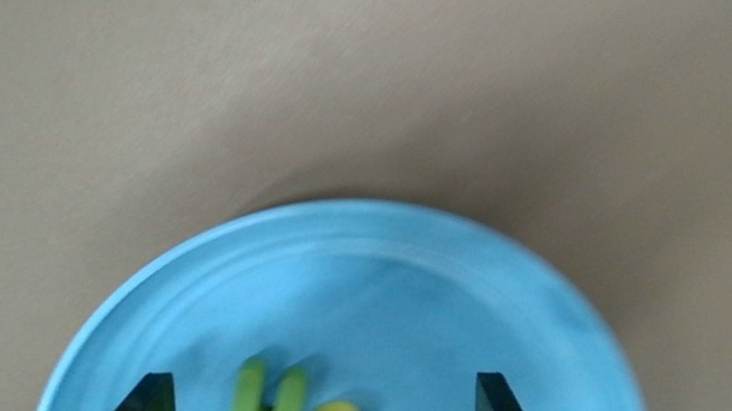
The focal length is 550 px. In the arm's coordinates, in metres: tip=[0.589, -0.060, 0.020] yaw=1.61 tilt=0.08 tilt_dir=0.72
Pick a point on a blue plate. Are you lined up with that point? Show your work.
Blue plate: at (395, 300)
Going straight down, the gripper lands at: (327, 352)
Gap right in the picture ~ 0.024 m
Gap up in the picture ~ 0.017 m
Picture right, in the arm's axes = (cos(yaw), sin(yaw)) = (cos(1.61), sin(1.61)) = (-0.039, 0.999)
Picture up, in the arm's axes = (-sin(yaw), cos(yaw)) = (-0.999, -0.039)
Move = gap right * picture right + gap up * picture up = 0.024 * (-0.039, 0.999) + 0.017 * (-0.999, -0.039) = (-0.018, 0.023) m
Goal = tip + move = (0.589, -0.060) + (-0.018, 0.023) = (0.571, -0.037) m
Length of the move = sqrt((-0.018)**2 + 0.023**2) = 0.029 m
Lined up (within 0.02 m)? 0.029 >= 0.02, so no
